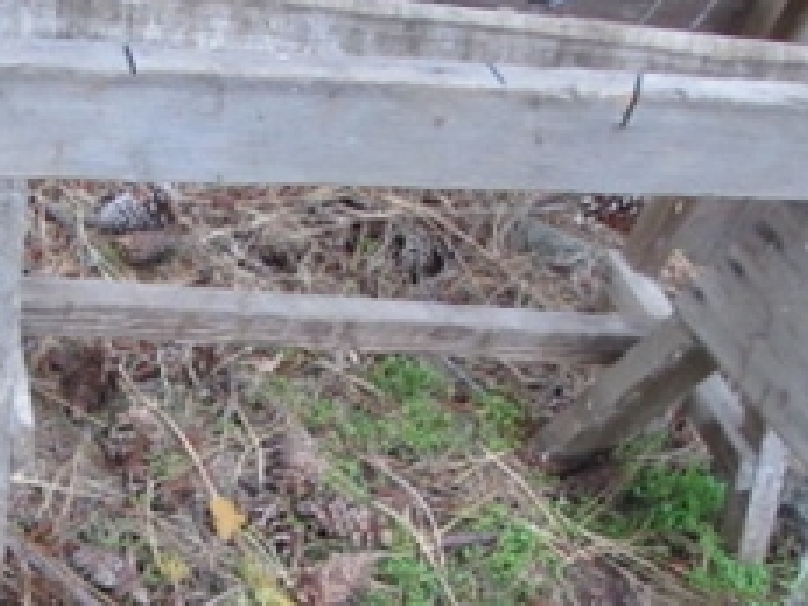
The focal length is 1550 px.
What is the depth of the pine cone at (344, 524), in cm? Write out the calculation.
Edges: (294, 504), (383, 534)
Actual span ~ 13.0 cm
Span in the image = sqrt((383 - 294)**2 + (534 - 504)**2) = 94 px
Distance = focal length * actual span / span in the image = 1550 * 13.0 / 94 = 214.4 cm
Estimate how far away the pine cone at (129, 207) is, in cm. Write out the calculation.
Edges: (93, 215), (175, 205)
Actual span ~ 14.1 cm
Span in the image = sqrt((175 - 93)**2 + (215 - 205)**2) = 83 px
Distance = focal length * actual span / span in the image = 1550 * 14.1 / 83 = 263.3 cm
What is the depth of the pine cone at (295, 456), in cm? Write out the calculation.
Edges: (294, 425), (294, 494)
Actual span ~ 9.9 cm
Span in the image = 494 - 425 = 69 px
Distance = focal length * actual span / span in the image = 1550 * 9.9 / 69 = 222.4 cm
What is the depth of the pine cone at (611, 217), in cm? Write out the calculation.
Edges: (578, 203), (641, 210)
Actual span ~ 12.1 cm
Span in the image = sqrt((641 - 578)**2 + (210 - 203)**2) = 63 px
Distance = focal length * actual span / span in the image = 1550 * 12.1 / 63 = 297.7 cm
